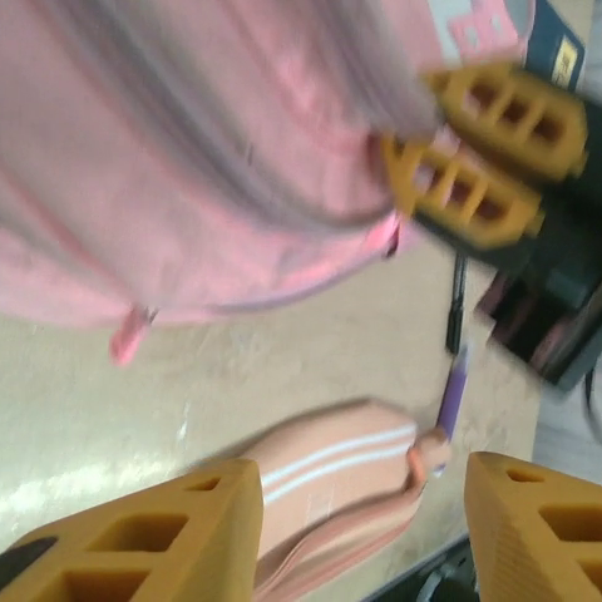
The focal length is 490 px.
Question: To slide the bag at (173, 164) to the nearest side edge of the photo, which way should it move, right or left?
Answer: left

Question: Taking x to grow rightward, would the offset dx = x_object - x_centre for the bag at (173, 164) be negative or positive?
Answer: negative

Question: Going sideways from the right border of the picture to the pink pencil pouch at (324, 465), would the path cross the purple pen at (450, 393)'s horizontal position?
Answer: yes

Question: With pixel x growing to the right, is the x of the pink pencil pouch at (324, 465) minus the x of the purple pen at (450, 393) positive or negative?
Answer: negative

